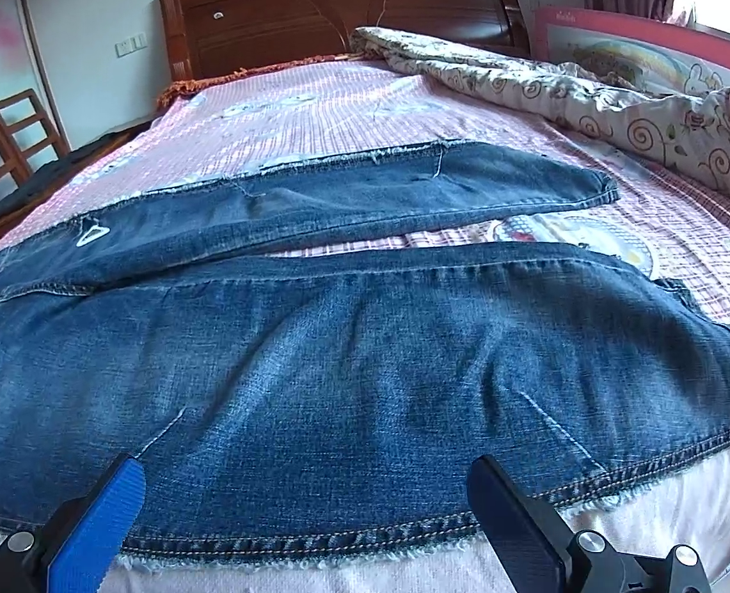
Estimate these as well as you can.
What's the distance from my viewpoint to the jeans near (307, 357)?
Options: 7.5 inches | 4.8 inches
7.5 inches
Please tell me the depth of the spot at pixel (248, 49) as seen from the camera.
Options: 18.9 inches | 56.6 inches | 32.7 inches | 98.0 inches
56.6 inches
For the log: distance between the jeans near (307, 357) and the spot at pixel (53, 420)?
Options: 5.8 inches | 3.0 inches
5.8 inches
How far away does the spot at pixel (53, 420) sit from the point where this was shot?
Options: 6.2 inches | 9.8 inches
6.2 inches
